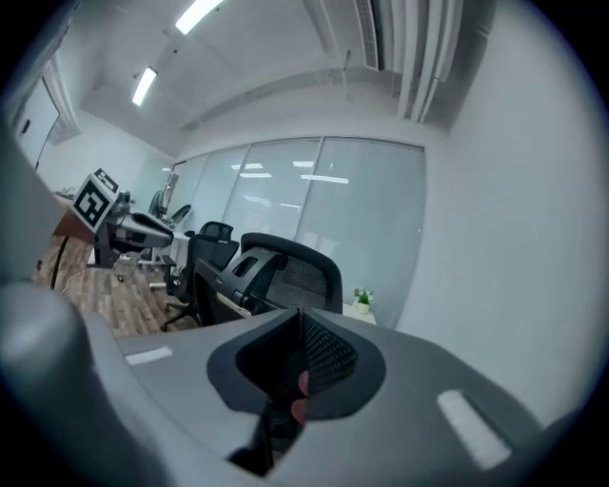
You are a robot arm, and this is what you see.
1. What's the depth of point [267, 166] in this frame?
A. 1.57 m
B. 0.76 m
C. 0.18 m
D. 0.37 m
A. 1.57 m
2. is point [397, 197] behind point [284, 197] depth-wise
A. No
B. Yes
A. No
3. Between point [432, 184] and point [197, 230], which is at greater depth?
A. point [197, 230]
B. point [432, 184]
A. point [197, 230]
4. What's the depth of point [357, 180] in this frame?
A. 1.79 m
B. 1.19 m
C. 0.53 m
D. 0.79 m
B. 1.19 m
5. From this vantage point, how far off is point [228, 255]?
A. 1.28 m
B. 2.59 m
A. 1.28 m
